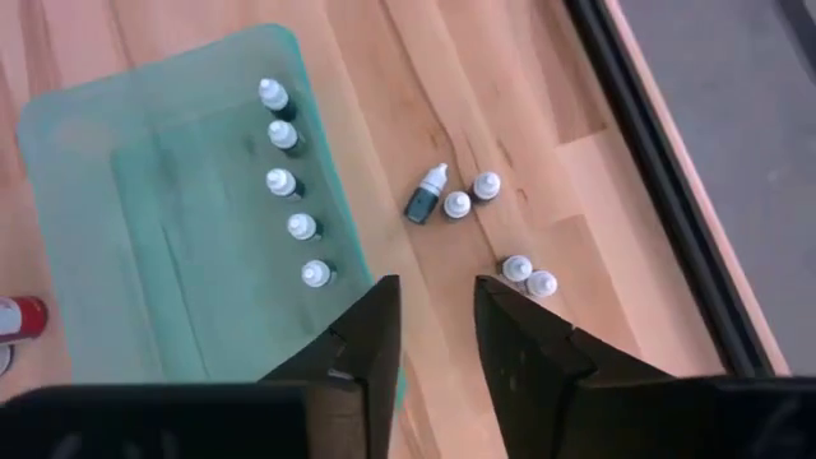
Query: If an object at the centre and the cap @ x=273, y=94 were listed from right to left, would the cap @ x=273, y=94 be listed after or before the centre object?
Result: after
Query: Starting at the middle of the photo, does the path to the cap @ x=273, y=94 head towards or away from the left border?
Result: towards
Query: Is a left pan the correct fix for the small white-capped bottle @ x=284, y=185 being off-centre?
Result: yes
